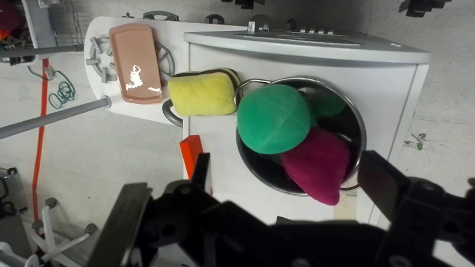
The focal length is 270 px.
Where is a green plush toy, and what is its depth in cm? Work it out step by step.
Location: (272, 109)
Opposite edges: (237, 119), (310, 119)
Size in pixels = 310 - 237 = 73 px
True size ~ 6.0 cm
Distance from the camera = focal length * true size / size in pixels = 270 * 6.0 / 73 = 22.2 cm
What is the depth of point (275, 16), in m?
1.055
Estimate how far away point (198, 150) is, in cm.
35.9
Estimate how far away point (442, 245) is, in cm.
109.0
